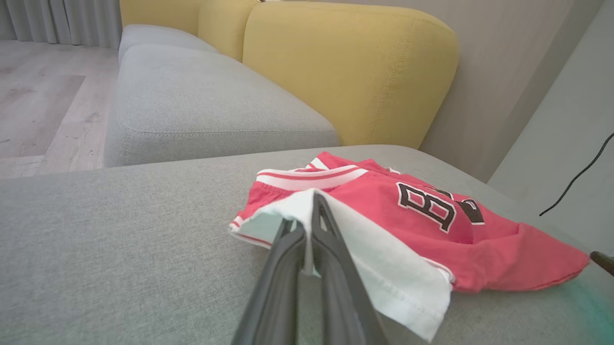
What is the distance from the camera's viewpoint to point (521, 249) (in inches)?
8.75

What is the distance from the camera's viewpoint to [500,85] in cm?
65.1

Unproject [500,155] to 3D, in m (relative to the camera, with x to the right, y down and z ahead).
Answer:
(0.676, -0.100, 0.800)

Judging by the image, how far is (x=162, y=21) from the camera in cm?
202.8

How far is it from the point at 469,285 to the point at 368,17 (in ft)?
2.40

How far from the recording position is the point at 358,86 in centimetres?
67.6

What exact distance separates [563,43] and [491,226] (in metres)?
0.73

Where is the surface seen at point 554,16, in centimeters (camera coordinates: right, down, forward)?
(61.6, -41.8, 53.2)

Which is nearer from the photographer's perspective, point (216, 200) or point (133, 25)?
point (216, 200)

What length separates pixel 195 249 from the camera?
0.19 metres

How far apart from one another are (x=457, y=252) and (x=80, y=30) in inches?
141.17

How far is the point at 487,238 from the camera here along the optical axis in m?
0.24

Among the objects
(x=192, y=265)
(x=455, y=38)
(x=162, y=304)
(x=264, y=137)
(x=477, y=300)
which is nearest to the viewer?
(x=162, y=304)

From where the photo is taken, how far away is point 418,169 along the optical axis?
1.620 feet

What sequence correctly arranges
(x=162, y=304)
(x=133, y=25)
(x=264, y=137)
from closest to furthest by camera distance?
1. (x=162, y=304)
2. (x=264, y=137)
3. (x=133, y=25)

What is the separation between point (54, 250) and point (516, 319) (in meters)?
0.38

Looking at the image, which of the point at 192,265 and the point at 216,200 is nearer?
the point at 192,265

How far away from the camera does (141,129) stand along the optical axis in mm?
437

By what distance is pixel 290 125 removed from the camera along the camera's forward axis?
1.977 feet

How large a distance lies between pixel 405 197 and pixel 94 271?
240 mm

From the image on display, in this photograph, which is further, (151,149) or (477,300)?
(151,149)

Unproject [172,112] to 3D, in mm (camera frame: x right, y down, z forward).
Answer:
(-278, -147, 479)

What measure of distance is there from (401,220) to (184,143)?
0.43 m
